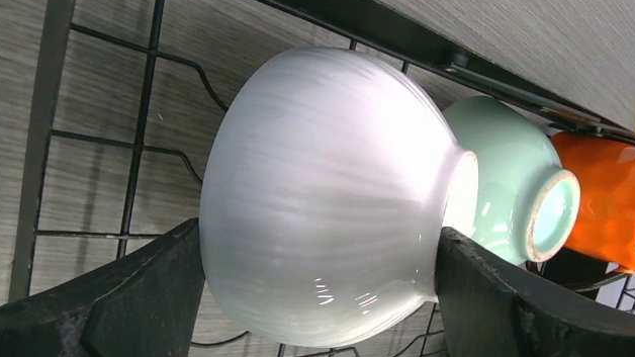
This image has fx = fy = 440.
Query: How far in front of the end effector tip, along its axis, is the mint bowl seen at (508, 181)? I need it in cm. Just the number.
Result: 6.4
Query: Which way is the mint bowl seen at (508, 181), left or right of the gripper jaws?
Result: right
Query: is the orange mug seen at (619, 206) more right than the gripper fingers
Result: Yep
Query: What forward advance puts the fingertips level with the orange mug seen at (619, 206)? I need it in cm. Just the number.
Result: 8.7
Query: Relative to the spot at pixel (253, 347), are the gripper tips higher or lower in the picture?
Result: Higher
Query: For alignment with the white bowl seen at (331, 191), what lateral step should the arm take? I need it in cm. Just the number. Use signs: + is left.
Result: -0.4
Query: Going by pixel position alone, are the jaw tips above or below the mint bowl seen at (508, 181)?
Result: Below
